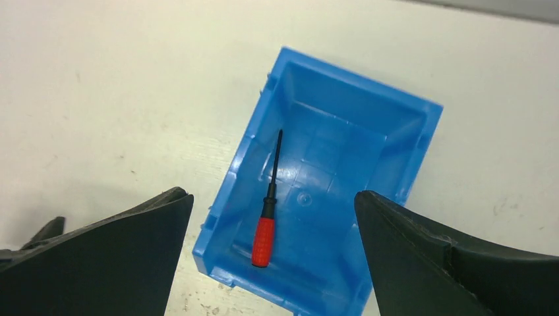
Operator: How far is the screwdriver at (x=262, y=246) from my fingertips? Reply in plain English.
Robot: It measures 7.9in.
